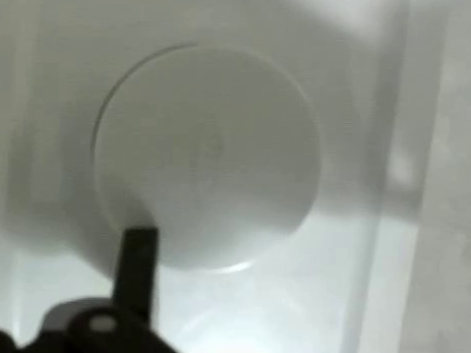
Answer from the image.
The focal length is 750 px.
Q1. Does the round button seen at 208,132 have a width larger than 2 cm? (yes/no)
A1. Yes.

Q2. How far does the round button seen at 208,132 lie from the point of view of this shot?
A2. 17.7 cm or so.

